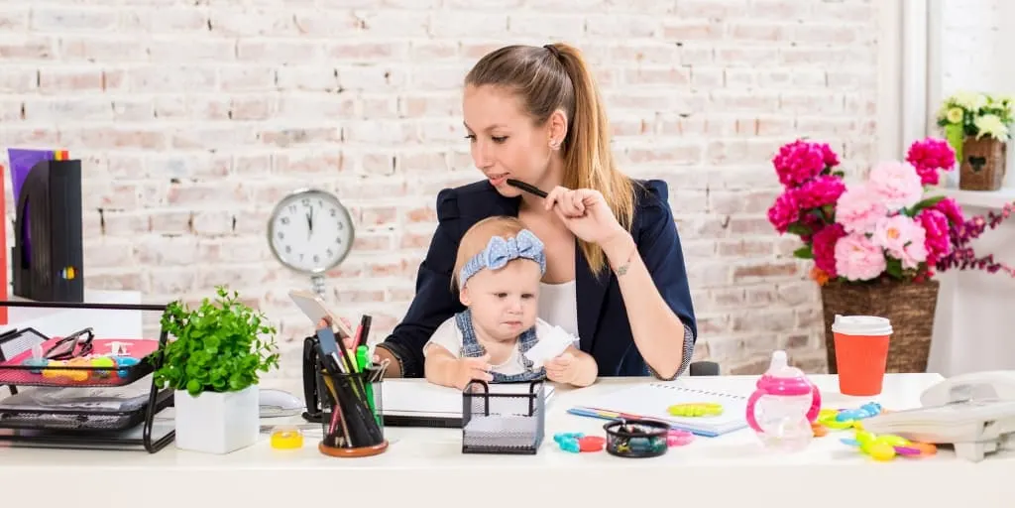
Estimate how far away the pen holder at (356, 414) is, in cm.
147.8
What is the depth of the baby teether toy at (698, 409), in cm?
166.5
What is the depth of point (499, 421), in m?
1.516
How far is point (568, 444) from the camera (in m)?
1.491
